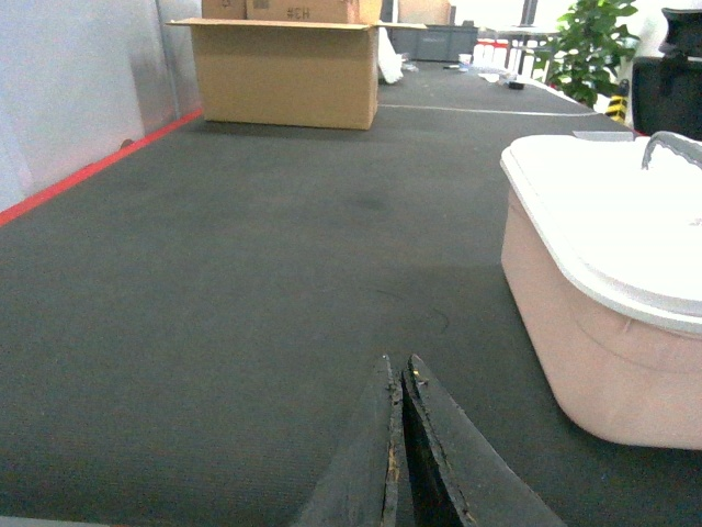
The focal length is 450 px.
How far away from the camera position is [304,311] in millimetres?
475

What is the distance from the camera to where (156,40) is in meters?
1.11

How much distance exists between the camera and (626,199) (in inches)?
13.78

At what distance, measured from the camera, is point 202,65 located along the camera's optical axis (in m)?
1.12

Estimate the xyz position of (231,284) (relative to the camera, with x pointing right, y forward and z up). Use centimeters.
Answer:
(-15.1, 51.8, -1.2)

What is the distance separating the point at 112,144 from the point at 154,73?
272 millimetres

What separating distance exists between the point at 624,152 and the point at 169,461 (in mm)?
503

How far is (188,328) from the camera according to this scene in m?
0.45

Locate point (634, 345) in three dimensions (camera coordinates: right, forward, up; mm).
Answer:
(167, 267, -43)

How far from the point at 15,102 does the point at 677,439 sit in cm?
97.5

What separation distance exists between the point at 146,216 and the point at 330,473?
0.71 m

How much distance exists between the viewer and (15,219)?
66.0 centimetres

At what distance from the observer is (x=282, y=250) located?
59.2cm

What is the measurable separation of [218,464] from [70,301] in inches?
11.49

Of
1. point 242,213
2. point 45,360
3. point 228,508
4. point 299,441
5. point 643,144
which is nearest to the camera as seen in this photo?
point 228,508

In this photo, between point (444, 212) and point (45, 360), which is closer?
point (45, 360)

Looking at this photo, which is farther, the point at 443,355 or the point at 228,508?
the point at 443,355

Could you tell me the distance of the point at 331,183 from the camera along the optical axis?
0.82 metres

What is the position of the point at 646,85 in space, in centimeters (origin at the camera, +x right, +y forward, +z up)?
(105.2, 161.2, 69.9)

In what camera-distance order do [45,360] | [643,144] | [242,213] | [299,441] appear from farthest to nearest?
[242,213], [643,144], [45,360], [299,441]

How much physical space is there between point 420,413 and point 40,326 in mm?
498

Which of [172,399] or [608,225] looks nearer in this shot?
[608,225]

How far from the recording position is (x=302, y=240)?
62.0cm
